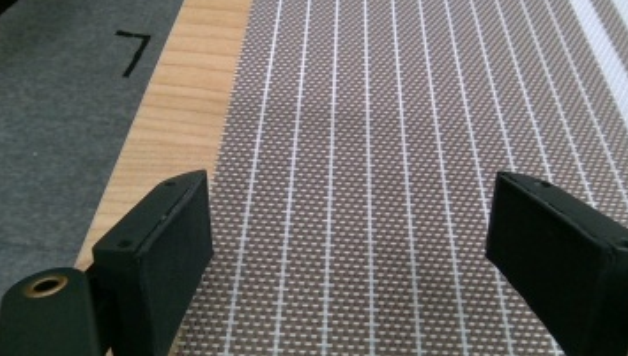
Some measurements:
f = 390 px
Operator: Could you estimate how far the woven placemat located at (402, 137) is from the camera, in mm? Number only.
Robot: 136
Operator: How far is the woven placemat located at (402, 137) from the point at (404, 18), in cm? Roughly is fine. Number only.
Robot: 7
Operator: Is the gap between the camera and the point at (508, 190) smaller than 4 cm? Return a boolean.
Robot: False
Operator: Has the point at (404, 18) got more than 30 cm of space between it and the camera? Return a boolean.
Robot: False
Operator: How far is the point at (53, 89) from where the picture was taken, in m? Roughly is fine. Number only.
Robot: 0.94
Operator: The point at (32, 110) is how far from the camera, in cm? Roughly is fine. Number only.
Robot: 91
